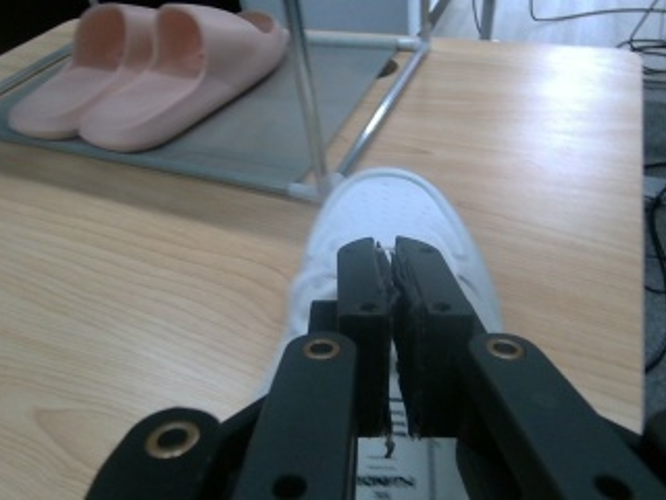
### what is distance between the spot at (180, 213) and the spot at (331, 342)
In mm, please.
about 309 mm

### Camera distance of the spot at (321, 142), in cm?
about 29.9 cm

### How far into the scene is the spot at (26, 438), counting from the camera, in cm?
about 24.3 cm

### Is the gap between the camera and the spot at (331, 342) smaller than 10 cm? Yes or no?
yes

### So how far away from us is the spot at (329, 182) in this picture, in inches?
about 12.7 in

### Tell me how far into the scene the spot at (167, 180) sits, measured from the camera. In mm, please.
about 387 mm

